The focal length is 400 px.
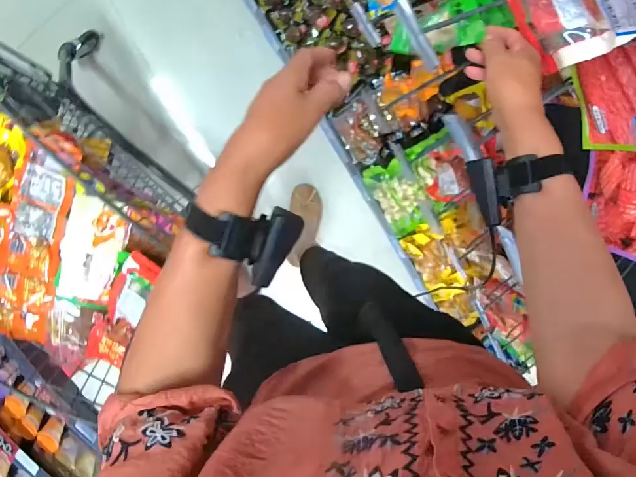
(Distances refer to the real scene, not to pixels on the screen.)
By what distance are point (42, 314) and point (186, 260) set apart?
56.0 centimetres

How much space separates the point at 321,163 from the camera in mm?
1196

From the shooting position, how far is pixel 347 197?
3.907 feet

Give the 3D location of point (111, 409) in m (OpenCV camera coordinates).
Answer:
(-0.163, 0.128, 0.262)

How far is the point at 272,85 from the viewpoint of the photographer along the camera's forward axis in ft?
1.121

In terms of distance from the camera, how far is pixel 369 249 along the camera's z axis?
3.913 ft

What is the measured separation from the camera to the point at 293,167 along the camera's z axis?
3.955 feet

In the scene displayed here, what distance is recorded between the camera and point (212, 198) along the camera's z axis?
0.311m

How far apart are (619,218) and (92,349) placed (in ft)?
2.899

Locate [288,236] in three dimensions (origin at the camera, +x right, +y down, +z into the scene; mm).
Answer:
(-26, -2, 356)

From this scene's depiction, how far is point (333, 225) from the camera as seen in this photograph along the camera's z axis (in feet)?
4.049

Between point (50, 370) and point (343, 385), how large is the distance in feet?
2.018

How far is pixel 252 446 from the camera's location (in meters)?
0.241

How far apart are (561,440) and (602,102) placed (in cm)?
41.4

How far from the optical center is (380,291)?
2.513 feet

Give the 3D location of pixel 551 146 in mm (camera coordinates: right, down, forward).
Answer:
(212, -88, 319)
